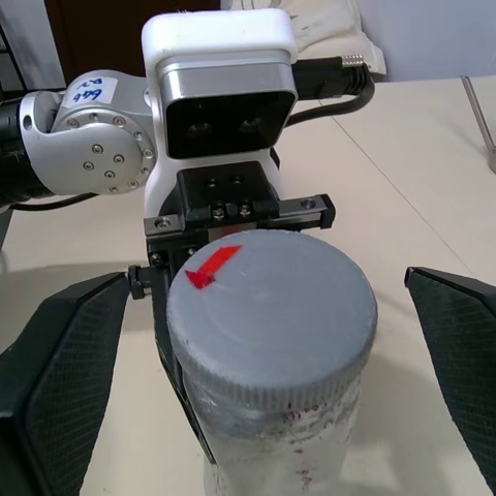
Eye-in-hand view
<question>width check, the grey lid seen at 271,309 vs 0.75 in: is it wider
Answer yes or no.</question>
<answer>Yes</answer>
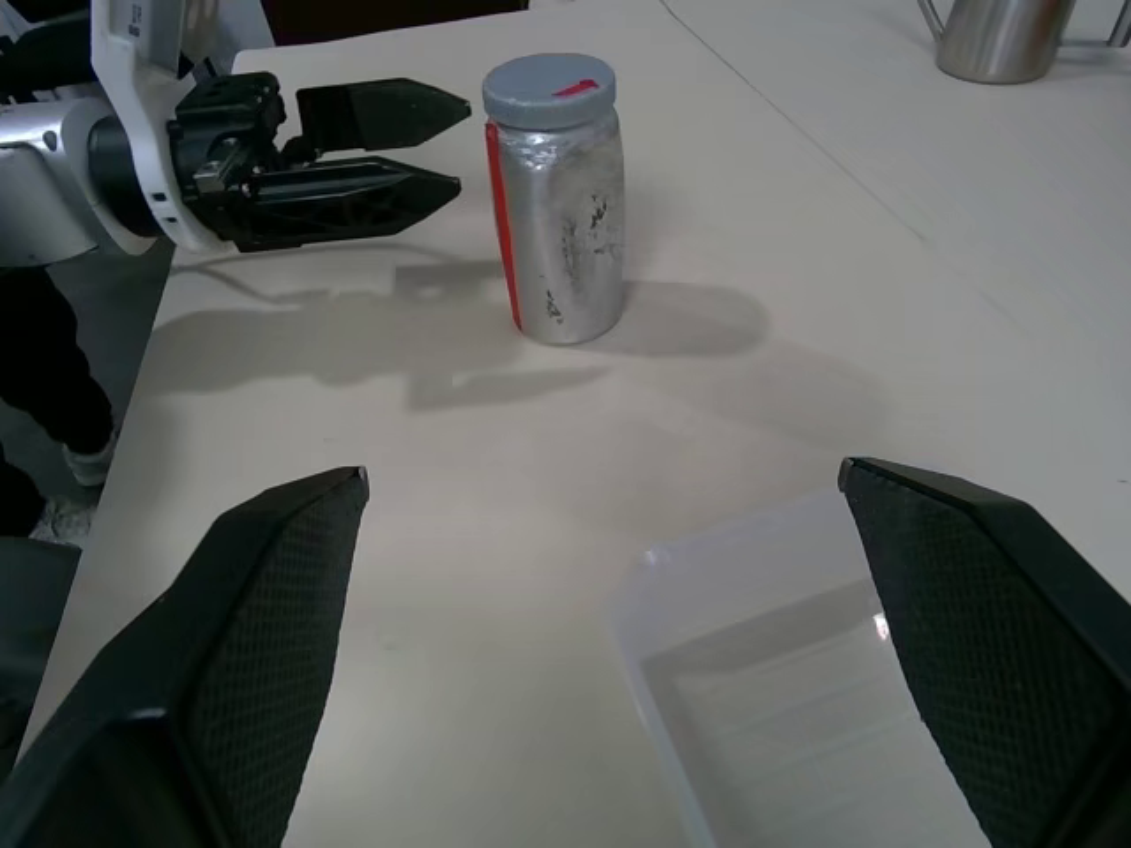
<question>width check, the jar seen at 557,212 vs 5.4 in: is it wider
Answer yes or no.</question>
<answer>No</answer>
